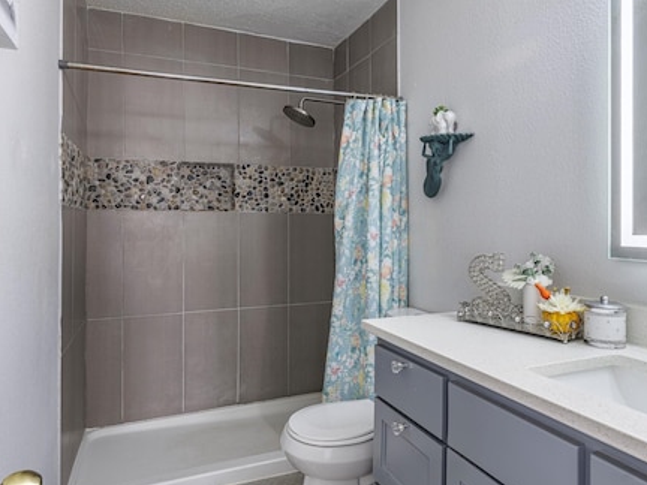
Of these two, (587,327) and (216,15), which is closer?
(587,327)

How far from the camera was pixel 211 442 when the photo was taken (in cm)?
271

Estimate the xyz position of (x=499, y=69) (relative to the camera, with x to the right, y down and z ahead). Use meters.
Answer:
(0.67, -0.65, 1.75)

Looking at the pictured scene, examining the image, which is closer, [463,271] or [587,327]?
[587,327]

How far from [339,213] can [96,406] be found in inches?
69.0

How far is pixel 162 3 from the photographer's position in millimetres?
2682

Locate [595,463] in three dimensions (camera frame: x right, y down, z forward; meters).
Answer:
(0.46, 0.38, 0.80)

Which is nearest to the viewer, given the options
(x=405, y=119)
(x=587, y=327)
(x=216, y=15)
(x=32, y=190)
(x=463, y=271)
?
(x=587, y=327)

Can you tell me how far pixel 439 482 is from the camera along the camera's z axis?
122cm

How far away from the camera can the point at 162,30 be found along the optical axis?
2.90 meters

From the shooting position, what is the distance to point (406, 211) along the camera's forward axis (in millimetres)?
2386

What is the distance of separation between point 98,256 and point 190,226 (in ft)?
1.71

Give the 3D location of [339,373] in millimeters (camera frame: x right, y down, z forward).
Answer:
(84, 652, 2426)

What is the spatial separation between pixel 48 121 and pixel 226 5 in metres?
1.35

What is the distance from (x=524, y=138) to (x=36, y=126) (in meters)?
1.62

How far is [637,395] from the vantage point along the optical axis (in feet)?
3.70

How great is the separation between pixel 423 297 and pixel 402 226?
0.36 metres

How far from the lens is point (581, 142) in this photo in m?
1.42

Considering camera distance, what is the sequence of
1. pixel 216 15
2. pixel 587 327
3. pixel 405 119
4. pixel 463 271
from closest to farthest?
1. pixel 587 327
2. pixel 463 271
3. pixel 405 119
4. pixel 216 15

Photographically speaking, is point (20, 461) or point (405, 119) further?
point (405, 119)

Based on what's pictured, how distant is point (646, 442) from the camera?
2.34 ft

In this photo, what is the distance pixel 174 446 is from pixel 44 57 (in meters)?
1.99

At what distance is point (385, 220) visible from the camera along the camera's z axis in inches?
91.5
